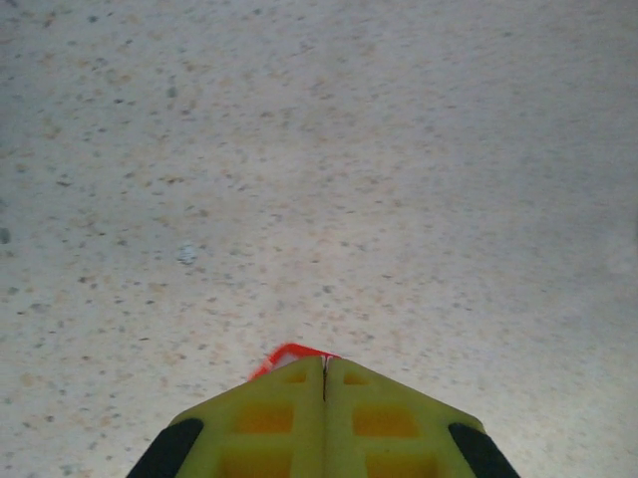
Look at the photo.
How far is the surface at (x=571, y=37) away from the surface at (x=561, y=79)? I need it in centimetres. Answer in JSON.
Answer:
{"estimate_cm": 4.6}
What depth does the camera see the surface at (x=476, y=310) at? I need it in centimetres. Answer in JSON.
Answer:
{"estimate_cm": 25.7}
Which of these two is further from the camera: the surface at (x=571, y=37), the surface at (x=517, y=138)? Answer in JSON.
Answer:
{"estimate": "surface at (x=571, y=37)"}
